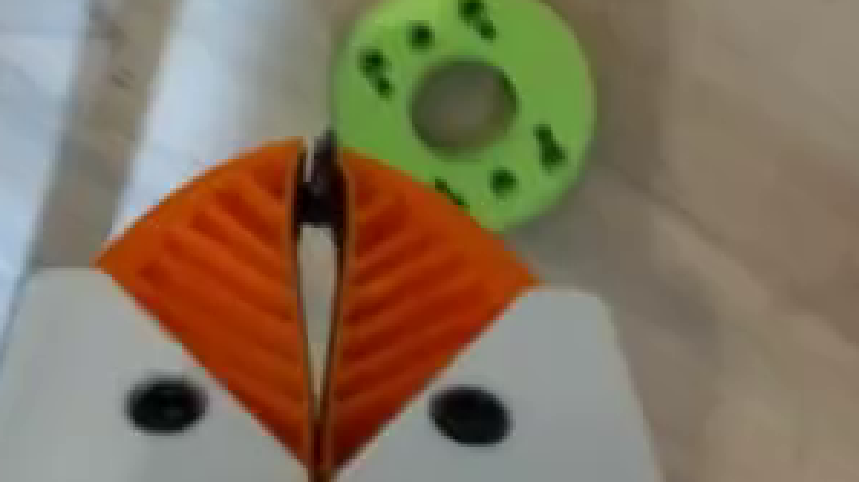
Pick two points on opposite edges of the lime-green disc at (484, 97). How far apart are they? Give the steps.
Actual size ≈ 9.0 cm
Edges: (355, 23), (582, 153)
Apparent size = sqrt((582 - 355)^2 + (153 - 23)^2) = 262 px
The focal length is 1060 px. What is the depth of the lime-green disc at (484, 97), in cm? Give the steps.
Depth = focal length * actual size / apparent size = 1060 * 9.0 / 262 = 36.4 cm
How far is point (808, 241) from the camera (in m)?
0.378
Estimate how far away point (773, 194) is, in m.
0.375
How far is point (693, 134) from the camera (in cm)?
37.2
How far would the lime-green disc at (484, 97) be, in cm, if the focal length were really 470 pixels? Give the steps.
Depth = focal length * actual size / apparent size = 470 * 9.0 / 262 = 16.1 cm
